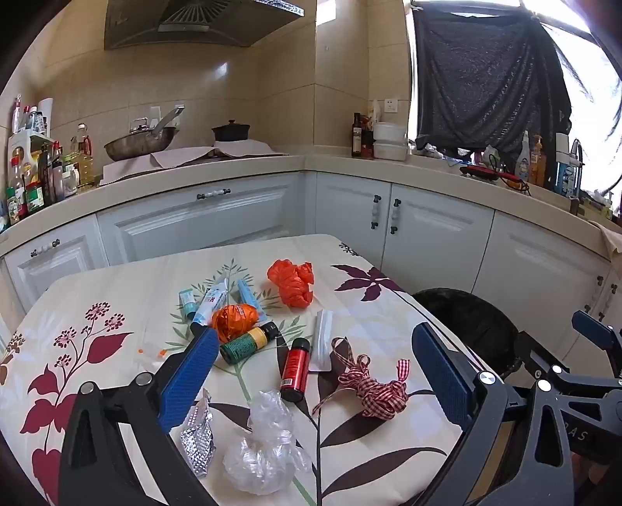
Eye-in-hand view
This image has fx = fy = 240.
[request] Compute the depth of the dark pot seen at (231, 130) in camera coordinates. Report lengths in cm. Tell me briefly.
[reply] It's roughly 90.6 cm from the lens.
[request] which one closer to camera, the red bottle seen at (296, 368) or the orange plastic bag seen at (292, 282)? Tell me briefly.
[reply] That would be the red bottle.
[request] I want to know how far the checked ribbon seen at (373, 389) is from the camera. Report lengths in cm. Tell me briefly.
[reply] About 18.3 cm.
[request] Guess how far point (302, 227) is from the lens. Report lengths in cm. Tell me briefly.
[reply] 106.0 cm or so.
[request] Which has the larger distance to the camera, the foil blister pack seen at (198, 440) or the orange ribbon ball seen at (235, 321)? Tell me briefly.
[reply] The farther one is the orange ribbon ball.
